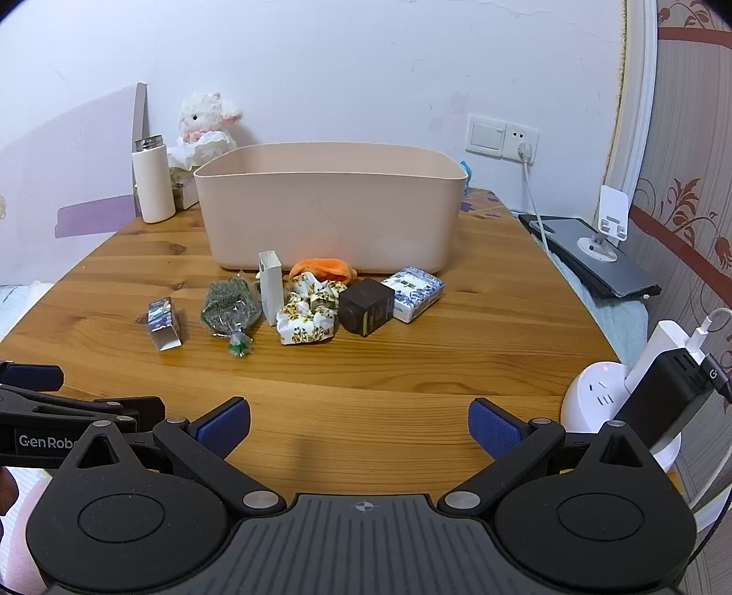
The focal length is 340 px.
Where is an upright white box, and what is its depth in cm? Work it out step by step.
Pixel: (270, 285)
Opposite edges: (268, 250), (273, 325)
Apparent size = sqrt((273 - 268)^2 + (325 - 250)^2) = 75 px
True size: about 6.7 cm
Depth = focal length * true size / apparent size = 340 * 6.7 / 75 = 30.4 cm
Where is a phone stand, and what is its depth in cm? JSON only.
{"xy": [606, 224], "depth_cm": 51.2}
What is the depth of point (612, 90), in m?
0.52
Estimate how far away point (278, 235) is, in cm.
33.6
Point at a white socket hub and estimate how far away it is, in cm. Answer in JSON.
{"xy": [603, 403], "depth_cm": 19.7}
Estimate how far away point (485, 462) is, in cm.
20.1
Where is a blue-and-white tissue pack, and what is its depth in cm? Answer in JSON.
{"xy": [414, 293], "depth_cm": 31.3}
